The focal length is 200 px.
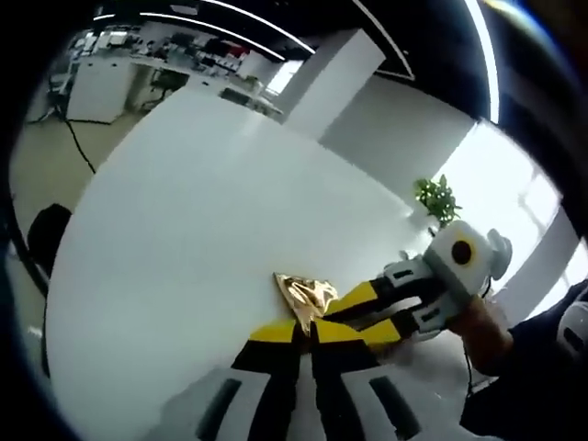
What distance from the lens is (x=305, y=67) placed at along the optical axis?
7.433 ft

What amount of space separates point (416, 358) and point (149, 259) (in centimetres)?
28.3

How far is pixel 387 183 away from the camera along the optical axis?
2681mm

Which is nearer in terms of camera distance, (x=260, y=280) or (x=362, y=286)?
(x=260, y=280)

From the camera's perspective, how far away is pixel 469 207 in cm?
181.1

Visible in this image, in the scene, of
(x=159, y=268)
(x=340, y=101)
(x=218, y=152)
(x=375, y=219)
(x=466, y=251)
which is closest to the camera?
(x=159, y=268)

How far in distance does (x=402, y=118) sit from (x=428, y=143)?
0.637 m

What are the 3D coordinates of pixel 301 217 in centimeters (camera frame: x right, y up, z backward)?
(-0.2, 1.9, -26.0)

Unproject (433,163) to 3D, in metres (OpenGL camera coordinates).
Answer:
(1.824, 0.949, -2.168)

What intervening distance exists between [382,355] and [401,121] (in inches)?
131.94

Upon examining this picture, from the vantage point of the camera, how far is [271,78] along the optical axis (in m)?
4.354

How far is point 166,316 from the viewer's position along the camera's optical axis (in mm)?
82

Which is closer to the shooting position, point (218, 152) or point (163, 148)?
point (163, 148)

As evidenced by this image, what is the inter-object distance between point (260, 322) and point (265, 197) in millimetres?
164

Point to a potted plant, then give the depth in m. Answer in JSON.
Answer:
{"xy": [438, 198], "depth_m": 0.957}

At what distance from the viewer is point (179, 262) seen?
11.2 cm

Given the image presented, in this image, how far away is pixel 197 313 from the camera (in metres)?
0.096

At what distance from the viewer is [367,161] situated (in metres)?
2.919
